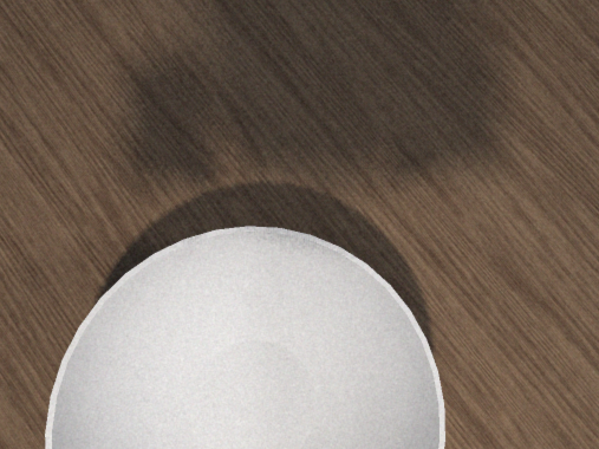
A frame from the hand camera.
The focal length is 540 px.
The direct distance between the bowl at x=249, y=379 and point x=251, y=121 works out to 18.1 cm.
In this image, the depth of the bowl at x=249, y=379 is roughly 34.9 cm.
Point x=208, y=7 lies at roughly 41.3 cm from the camera.
Seen from the camera, point x=51, y=232 lies at a depth of 36.5 cm.
